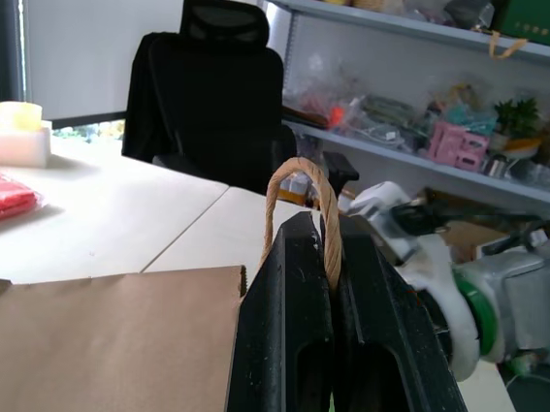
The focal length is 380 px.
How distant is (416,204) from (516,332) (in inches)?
3.97

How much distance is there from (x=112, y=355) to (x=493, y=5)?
5.093ft

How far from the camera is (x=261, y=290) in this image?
2.62 inches

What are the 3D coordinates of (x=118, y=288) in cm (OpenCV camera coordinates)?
(-7.3, 3.8, 17.9)

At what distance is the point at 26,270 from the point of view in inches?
15.07

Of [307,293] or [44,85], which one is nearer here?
[307,293]

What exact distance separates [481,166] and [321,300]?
5.154 feet

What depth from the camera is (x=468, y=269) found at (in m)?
0.251

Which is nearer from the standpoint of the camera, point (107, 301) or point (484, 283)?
point (107, 301)

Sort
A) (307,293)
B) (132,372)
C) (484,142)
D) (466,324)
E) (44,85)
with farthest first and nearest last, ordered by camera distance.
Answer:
(484,142), (44,85), (466,324), (132,372), (307,293)

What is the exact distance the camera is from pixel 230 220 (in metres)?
0.586

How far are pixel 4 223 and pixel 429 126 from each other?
1441 mm

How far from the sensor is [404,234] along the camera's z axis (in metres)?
0.247

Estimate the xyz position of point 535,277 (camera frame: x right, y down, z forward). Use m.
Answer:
(0.161, 0.045, 0.234)

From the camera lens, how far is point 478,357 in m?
0.231

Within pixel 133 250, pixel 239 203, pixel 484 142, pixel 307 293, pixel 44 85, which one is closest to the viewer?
pixel 307 293

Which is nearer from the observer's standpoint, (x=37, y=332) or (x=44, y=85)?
(x=37, y=332)

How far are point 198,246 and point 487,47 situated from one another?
4.246 ft

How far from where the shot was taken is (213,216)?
583 millimetres

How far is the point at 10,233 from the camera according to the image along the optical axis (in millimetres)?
433

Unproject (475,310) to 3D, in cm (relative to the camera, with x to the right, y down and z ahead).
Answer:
(12.3, 6.4, 23.2)

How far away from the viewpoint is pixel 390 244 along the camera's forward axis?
0.810ft

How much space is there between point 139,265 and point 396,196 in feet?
0.988
